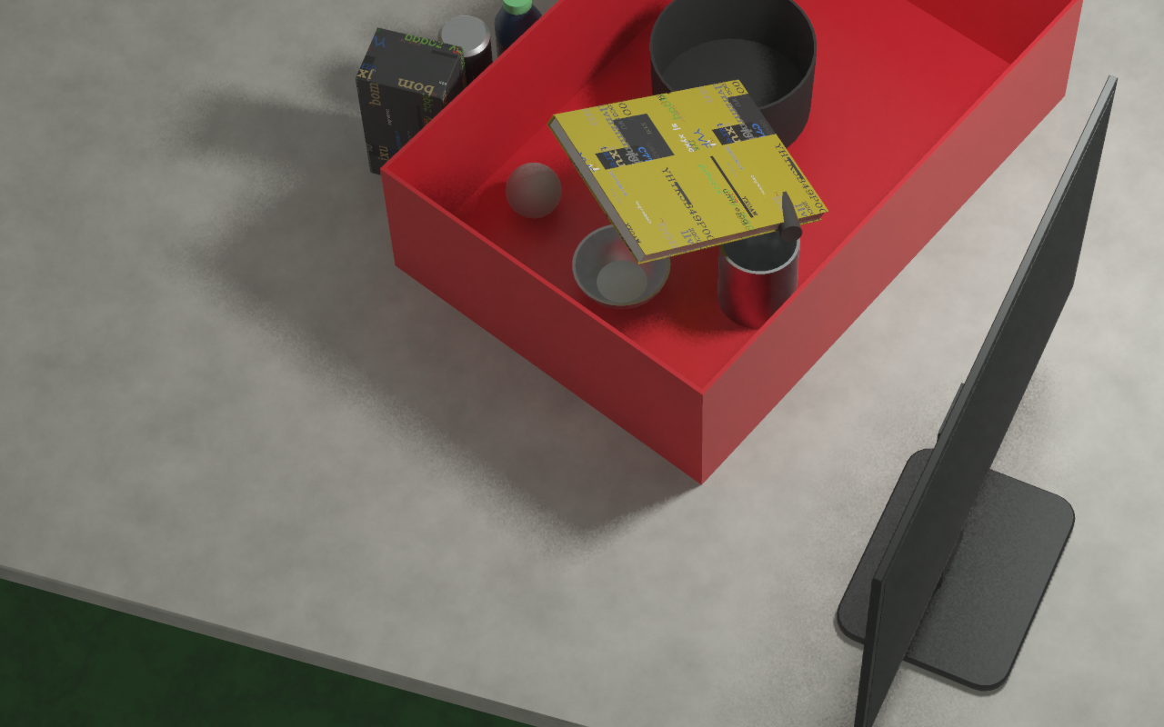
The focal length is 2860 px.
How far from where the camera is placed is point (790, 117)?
9.541 ft

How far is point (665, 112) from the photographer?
2.77m

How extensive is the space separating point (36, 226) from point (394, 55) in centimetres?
42.1

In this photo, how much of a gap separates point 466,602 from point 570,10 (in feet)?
2.02

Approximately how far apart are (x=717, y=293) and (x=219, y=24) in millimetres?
635

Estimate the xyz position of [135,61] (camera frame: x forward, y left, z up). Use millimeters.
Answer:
(3046, 475, 322)

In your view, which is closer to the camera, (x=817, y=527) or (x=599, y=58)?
(x=817, y=527)

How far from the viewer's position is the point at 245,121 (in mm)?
3000

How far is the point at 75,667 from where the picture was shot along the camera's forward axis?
3.59 m

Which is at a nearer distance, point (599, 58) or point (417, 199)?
point (417, 199)

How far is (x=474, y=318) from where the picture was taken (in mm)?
2855

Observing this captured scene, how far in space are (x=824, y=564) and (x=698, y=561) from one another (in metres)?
0.12

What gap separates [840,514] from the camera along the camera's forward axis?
8.977ft

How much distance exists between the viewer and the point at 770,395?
2771mm

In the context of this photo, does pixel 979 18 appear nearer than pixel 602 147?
No

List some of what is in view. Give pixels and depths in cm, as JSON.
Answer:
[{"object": "book", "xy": [685, 169], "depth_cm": 273.6}, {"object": "pot", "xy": [746, 54], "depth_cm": 301.3}]

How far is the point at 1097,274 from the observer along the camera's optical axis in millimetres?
2869

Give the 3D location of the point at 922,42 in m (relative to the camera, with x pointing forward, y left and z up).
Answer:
(3.024, -0.360, 0.340)
